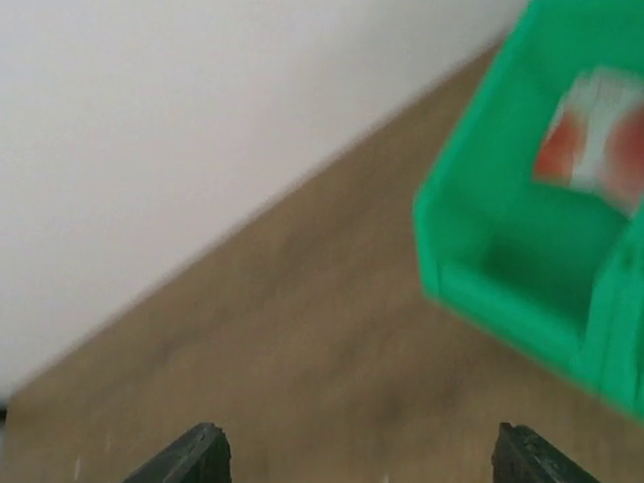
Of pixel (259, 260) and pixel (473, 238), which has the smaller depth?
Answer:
Pixel (473, 238).
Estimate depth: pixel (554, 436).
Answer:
271 mm.
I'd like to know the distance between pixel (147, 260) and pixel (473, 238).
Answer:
384 mm.
